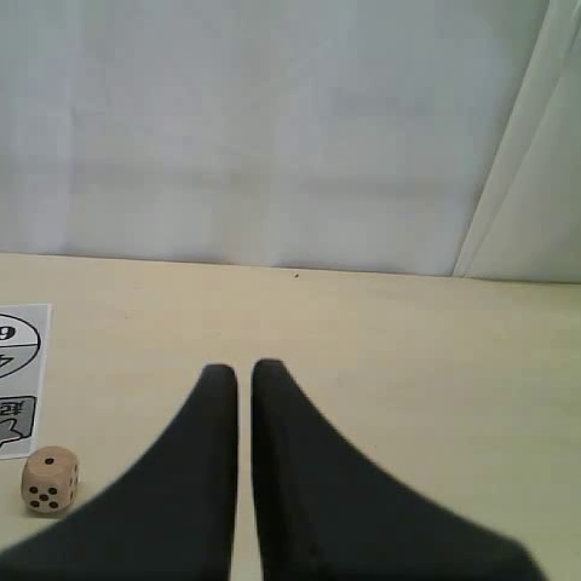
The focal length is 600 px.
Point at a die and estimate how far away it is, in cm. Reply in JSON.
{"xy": [50, 472], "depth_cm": 36.5}
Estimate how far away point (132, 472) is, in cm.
7.6
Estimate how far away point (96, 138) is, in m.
0.66
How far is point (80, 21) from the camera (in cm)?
60.4
